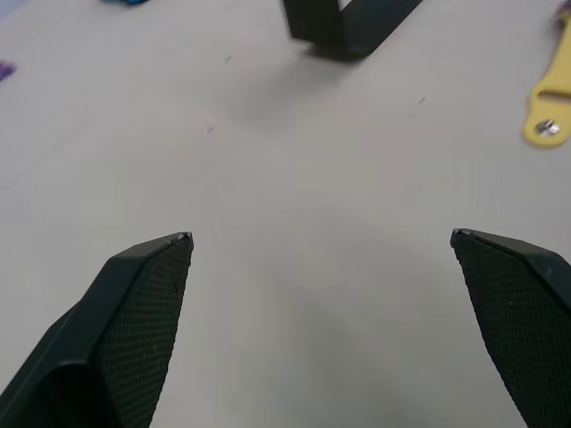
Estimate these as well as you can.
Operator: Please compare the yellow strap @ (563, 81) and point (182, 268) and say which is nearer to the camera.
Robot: Looks like point (182, 268).
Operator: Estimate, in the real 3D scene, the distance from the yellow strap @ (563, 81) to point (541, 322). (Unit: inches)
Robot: Straight line: 7.8 in.
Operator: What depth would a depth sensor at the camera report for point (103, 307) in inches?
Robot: 2.5 in from the camera.
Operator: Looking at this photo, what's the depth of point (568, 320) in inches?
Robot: Approximately 2.4 in.
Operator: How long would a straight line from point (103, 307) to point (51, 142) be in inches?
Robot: About 12.8 in, straight-line.
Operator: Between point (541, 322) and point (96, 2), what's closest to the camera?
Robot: Point (541, 322) is nearer.
